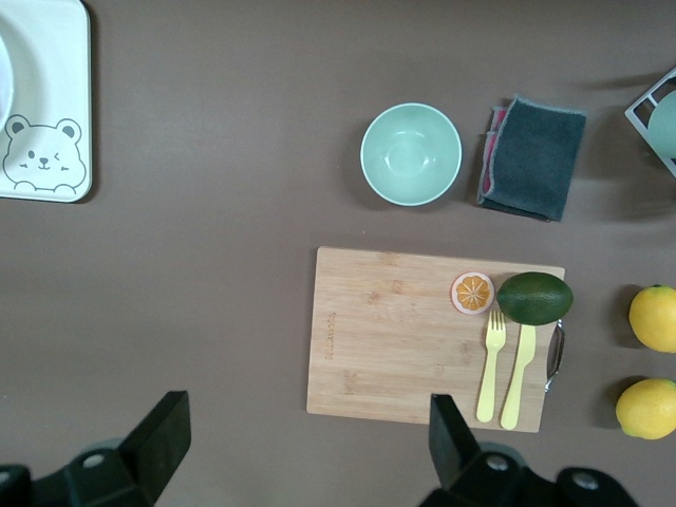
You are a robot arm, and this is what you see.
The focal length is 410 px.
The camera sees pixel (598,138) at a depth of 52.8 cm.
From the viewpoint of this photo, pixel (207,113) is 54.7 cm away.
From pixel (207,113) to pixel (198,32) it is 10.5 cm.
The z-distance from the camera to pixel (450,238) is 55.3 cm.
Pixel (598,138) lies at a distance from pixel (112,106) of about 64.9 cm.
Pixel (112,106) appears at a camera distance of 55.1 cm.
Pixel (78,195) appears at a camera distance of 56.2 cm.
